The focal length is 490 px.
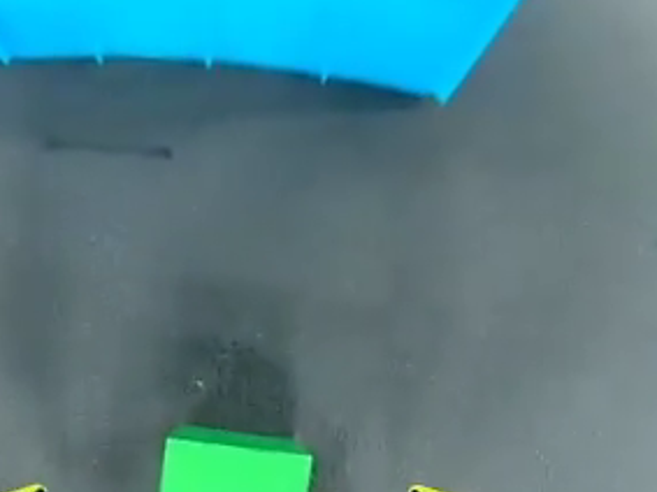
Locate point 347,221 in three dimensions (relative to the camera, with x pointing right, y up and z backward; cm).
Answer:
(0.5, 0.6, -12.7)

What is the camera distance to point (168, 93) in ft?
0.422

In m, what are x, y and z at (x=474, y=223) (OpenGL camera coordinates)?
(0.041, 0.007, -0.133)

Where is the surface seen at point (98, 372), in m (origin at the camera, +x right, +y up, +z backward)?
(-0.055, -0.030, -0.106)

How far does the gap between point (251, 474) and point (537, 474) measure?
0.277 ft

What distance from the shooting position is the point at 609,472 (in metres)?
0.121

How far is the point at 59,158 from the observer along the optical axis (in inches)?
4.66

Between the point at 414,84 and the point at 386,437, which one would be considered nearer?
the point at 386,437

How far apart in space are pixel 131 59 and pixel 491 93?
0.361ft

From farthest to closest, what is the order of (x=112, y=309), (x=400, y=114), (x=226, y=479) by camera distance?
(x=400, y=114) > (x=112, y=309) > (x=226, y=479)

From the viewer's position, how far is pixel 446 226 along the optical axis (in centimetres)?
13.1

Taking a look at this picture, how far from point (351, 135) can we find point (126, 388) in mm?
89

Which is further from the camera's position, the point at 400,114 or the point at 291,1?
the point at 400,114

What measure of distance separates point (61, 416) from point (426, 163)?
11.7cm

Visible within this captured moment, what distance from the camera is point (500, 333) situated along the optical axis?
4.95 inches

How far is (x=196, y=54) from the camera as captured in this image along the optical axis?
13.2 centimetres

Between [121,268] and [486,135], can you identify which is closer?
[121,268]

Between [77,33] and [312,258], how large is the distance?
0.093m

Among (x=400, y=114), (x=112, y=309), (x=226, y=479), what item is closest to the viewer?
(x=226, y=479)

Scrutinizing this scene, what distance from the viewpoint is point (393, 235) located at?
0.419 feet

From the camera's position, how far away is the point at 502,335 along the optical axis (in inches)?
4.95

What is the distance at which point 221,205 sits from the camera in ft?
0.401

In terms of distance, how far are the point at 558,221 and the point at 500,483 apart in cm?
7.8
